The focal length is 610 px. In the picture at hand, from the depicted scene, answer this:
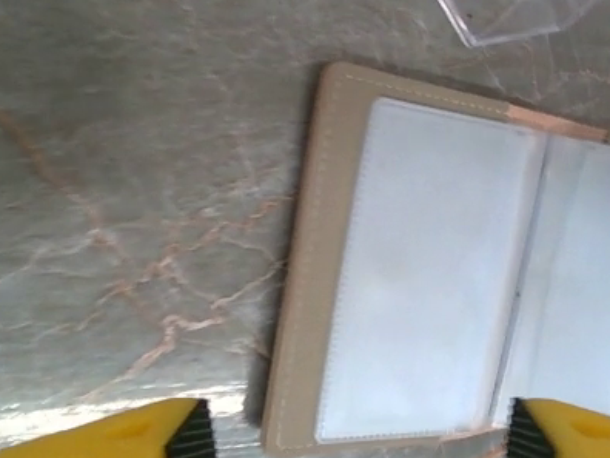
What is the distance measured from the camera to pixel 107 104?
0.136 metres

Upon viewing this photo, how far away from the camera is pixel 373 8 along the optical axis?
15.3 centimetres

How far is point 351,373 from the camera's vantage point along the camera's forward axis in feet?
0.550

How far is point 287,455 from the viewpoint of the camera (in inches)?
6.76

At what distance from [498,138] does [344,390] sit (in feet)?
0.273

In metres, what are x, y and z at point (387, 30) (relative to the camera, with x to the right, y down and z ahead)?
(0.022, -0.052, 0.156)

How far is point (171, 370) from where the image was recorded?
0.156 m

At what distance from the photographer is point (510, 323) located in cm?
18.4

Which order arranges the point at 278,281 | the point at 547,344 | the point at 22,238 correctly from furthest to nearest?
1. the point at 547,344
2. the point at 278,281
3. the point at 22,238

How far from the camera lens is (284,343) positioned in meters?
0.158

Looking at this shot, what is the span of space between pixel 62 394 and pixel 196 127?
0.070 m

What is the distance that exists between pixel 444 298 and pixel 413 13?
80 mm

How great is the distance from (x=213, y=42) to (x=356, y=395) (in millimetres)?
100

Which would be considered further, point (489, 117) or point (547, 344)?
point (547, 344)

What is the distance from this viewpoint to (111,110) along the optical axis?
0.136m

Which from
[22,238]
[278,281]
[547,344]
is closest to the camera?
[22,238]

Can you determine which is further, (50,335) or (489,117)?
(489,117)

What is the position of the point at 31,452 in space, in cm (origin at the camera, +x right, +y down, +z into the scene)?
(-3.2, 2.7, 7.6)

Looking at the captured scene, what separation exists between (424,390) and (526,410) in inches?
3.80

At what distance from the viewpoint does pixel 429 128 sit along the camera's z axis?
15.9 centimetres

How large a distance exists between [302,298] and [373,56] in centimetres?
6.5

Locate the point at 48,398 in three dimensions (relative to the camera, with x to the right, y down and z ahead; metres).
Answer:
(-0.059, 0.039, 0.146)

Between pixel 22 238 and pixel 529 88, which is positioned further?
pixel 529 88
